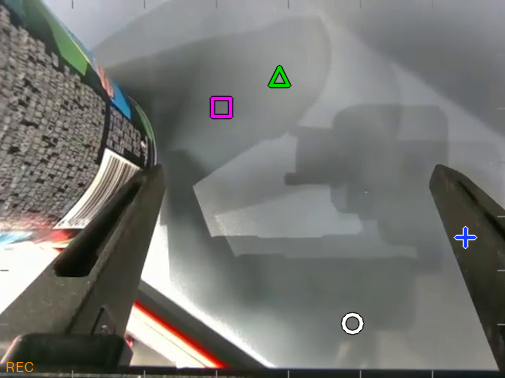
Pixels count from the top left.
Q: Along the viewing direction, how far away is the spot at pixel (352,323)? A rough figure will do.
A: 14 cm
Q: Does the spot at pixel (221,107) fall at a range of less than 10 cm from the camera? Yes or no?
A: no
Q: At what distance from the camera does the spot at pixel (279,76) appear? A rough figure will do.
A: 15 cm
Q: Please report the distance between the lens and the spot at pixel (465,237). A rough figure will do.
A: 10 cm
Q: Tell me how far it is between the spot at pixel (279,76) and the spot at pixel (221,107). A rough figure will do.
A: 3 cm
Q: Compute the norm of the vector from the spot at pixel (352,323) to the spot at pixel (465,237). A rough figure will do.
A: 6 cm
